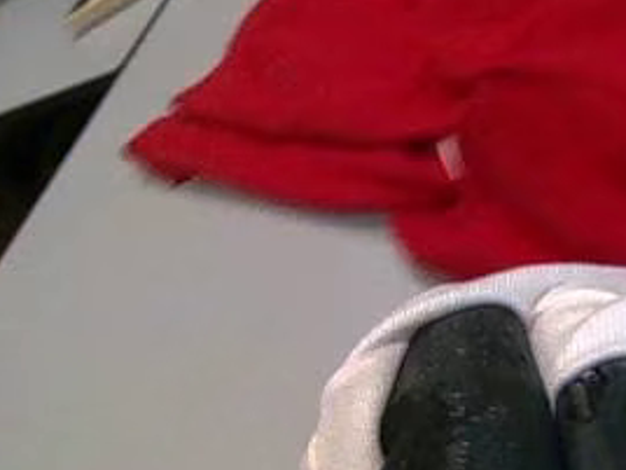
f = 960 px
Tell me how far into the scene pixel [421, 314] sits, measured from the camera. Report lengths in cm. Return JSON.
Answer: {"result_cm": 9.2}
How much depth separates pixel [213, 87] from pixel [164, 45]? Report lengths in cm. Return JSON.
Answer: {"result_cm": 17.4}
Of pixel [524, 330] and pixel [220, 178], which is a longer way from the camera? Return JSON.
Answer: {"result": "pixel [220, 178]"}
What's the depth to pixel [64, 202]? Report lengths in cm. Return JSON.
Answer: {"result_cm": 75.7}
